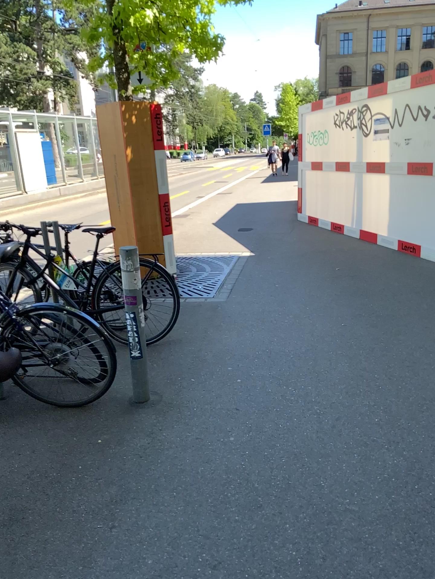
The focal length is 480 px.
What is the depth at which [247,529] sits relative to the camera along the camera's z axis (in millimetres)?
1899

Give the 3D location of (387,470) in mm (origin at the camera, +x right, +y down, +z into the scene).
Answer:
(763, 812, 2167)

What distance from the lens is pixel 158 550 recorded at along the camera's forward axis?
71.9 inches

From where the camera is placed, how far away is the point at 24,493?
86.8 inches

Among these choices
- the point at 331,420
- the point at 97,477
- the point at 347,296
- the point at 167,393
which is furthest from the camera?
the point at 347,296

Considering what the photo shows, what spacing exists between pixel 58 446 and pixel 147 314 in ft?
6.53

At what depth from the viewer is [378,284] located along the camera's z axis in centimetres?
491

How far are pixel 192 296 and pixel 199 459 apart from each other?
275 centimetres

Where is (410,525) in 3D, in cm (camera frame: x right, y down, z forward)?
(74, 91, 187)

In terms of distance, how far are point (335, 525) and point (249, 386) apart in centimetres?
121

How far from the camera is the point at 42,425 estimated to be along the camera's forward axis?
277 centimetres

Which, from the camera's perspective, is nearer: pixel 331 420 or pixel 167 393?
pixel 331 420

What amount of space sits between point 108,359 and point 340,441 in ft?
4.47

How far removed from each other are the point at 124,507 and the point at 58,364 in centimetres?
118

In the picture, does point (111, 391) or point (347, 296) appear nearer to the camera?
point (111, 391)

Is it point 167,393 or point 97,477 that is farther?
point 167,393

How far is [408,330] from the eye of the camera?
147 inches

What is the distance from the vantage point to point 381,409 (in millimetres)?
2655

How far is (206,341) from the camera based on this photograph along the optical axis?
3799 mm

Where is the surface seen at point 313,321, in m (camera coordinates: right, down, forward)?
(0.80, 0.27, 4.05)

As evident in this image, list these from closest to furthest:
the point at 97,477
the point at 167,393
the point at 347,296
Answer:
the point at 97,477 → the point at 167,393 → the point at 347,296

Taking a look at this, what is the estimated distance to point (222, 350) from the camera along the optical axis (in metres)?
3.61

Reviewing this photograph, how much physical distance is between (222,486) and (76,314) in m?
1.26
